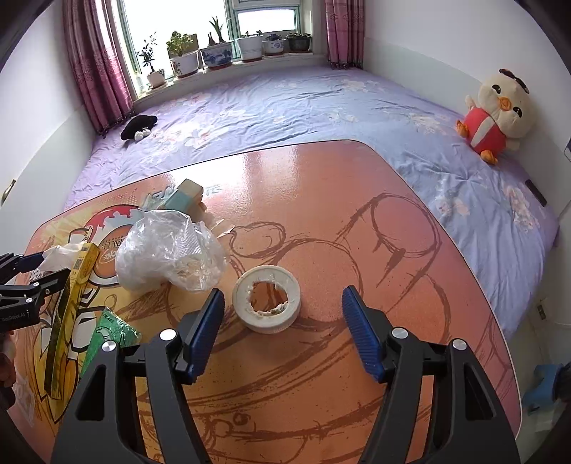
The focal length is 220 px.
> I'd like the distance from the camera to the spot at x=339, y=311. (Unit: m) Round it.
0.12 m.
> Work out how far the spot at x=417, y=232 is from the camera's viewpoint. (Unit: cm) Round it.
15 cm.
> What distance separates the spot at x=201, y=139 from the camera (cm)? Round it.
80 cm.
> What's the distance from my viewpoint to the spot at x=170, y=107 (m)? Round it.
1.09 m.
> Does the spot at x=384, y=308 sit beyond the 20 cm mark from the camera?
Nope.
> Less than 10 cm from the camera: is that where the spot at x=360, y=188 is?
Nope.
